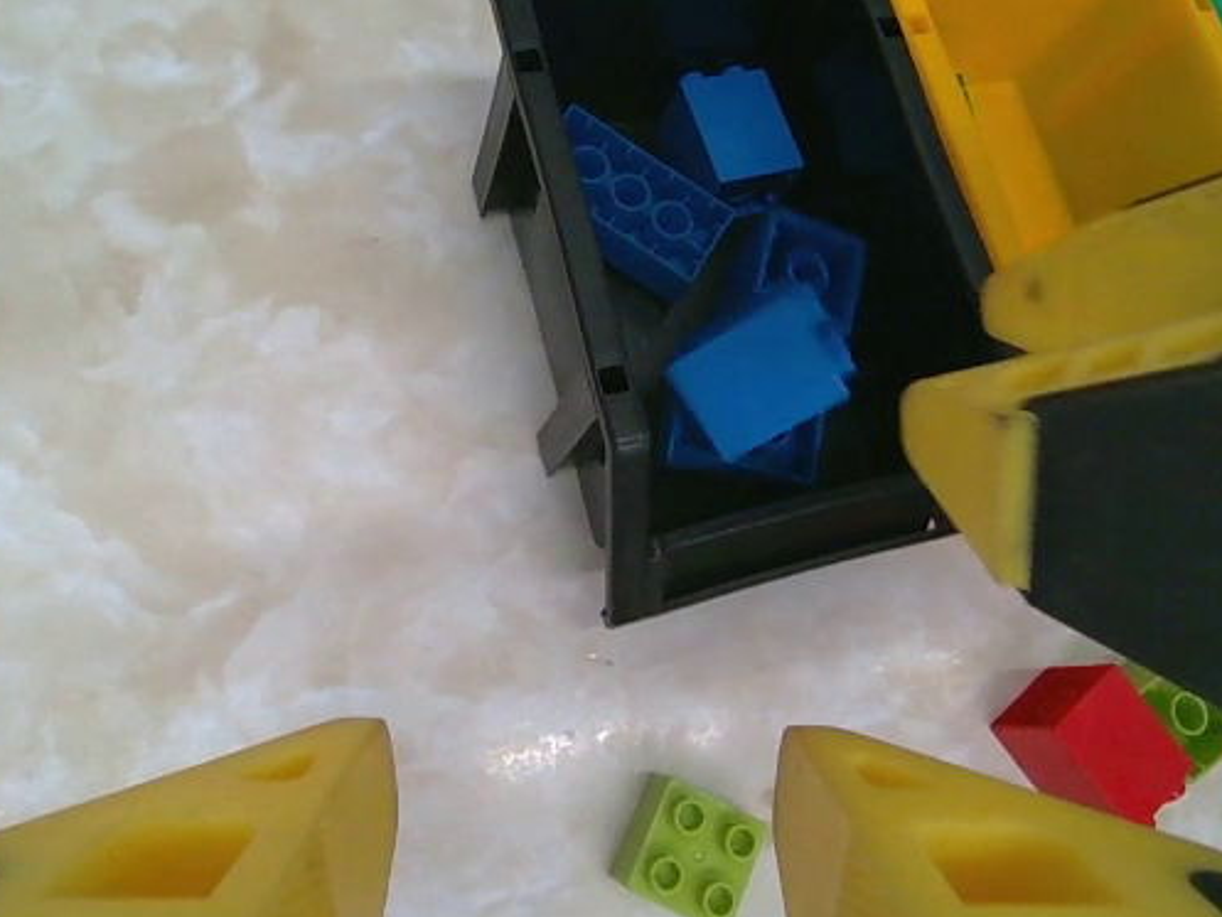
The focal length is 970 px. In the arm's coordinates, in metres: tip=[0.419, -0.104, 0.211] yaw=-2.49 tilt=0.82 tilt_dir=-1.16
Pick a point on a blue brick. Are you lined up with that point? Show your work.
Blue brick: at (773, 367)
Where the gripper would land if lowered straight down: (414, 760)
Offset right in the image ≈ 0.082 m
Offset up in the image ≈ 0.100 m
Image right, in the arm's axes = (cos(yaw), sin(yaw)) = (cos(-2.49), sin(-2.49)) = (-0.795, -0.606)
Image up, in the arm's axes = (-sin(yaw), cos(yaw)) = (0.606, -0.795)
Move = offset right × image right + offset up × image up = 0.082 × (-0.795, -0.606) + 0.100 × (0.606, -0.795) = (-0.005, -0.129) m
New position = tip + move = (0.419, -0.104) + (-0.005, -0.129) = (0.414, -0.233) m
Length of the move = √((-0.005)² + (-0.129)²) = 0.129 m
Lined up (within 0.02 m)? 0.129 ≥ 0.02, so no
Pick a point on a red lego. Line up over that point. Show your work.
Red lego: at (1083, 731)
Where the gripper would land if lowered straight down: (414, 760)
Offset right in the image ≈ 0.193 m
Offset up in the image ≈ 0.009 m
Image right, in the arm's axes = (cos(yaw), sin(yaw)) = (cos(-2.49), sin(-2.49)) = (-0.795, -0.606)
Image up, in the arm's axes = (-sin(yaw), cos(yaw)) = (0.606, -0.795)
Move = offset right × image right + offset up × image up = 0.193 × (-0.795, -0.606) + 0.009 × (0.606, -0.795) = (-0.148, -0.124) m
New position = tip + move = (0.419, -0.104) + (-0.148, -0.124) = (0.271, -0.228) m
Length of the move = √((-0.148)² + (-0.124)²) = 0.193 m
Lined up before the move (within 0.02 m)? 0.193 ≥ 0.02, so no
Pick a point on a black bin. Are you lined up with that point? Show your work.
Black bin: at (603, 28)
Where the gripper would land if lowered straight down: (414, 760)
Offset right in the image ≈ 0.037 m
Offset up in the image ≈ 0.207 m
Image right, in the arm's axes = (cos(yaw), sin(yaw)) = (cos(-2.49), sin(-2.49)) = (-0.795, -0.606)
Image up, in the arm's axes = (-sin(yaw), cos(yaw)) = (0.606, -0.795)
Move = offset right × image right + offset up × image up = 0.037 × (-0.795, -0.606) + 0.207 × (0.606, -0.795) = (0.096, -0.187) m
New position = tip + move = (0.419, -0.104) + (0.096, -0.187) = (0.515, -0.291) m
Length of the move = √(0.096² + (-0.187)²) = 0.210 m
Lined up (within 0.02 m)? 0.210 ≥ 0.02, so no
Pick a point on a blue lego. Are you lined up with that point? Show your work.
Blue lego: at (724, 126)
Where the gripper would land if lowered straight down: (414, 760)
Offset right in the image ≈ 0.084 m
Offset up in the image ≈ 0.195 m
Image right, in the arm's axes = (cos(yaw), sin(yaw)) = (cos(-2.49), sin(-2.49)) = (-0.795, -0.606)
Image up, in the arm's axes = (-sin(yaw), cos(yaw)) = (0.606, -0.795)
Move = offset right × image right + offset up × image up = 0.084 × (-0.795, -0.606) + 0.195 × (0.606, -0.795) = (0.051, -0.206) m
New position = tip + move = (0.419, -0.104) + (0.051, -0.206) = (0.470, -0.310) m
Length of the move = √(0.051² + (-0.206)²) = 0.212 m
Lined up (within 0.02 m)? 0.212 ≥ 0.02, so no
